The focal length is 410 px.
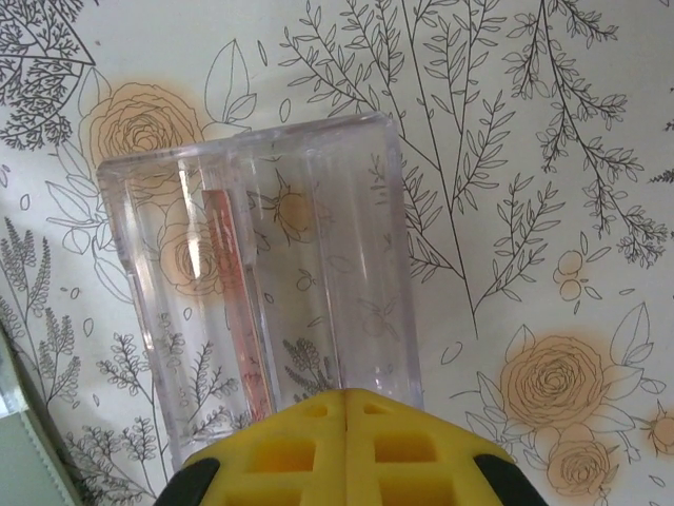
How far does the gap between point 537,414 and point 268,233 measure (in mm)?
127

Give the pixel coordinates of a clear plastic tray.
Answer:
(317, 190)

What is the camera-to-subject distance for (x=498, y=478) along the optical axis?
5.6 cm

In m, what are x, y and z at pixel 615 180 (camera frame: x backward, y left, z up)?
(-0.144, -0.097, 0.025)

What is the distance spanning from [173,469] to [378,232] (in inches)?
4.86

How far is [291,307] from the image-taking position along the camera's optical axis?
0.478ft

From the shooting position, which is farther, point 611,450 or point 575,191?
point 611,450

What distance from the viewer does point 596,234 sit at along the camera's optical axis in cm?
14.8

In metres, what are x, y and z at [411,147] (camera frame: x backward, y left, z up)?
(-0.139, -0.024, 0.036)

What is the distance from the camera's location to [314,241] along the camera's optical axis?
14.1cm

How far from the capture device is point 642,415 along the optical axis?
16.4 centimetres

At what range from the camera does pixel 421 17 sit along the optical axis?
0.131 metres

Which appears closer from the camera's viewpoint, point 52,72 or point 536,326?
point 52,72

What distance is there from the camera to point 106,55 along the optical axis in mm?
130

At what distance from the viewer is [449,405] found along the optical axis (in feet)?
0.523

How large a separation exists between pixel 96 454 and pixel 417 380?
129mm

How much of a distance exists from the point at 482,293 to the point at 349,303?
0.162ft

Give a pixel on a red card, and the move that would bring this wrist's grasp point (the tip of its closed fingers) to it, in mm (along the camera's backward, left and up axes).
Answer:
[234,306], offset (-52, 39, 17)
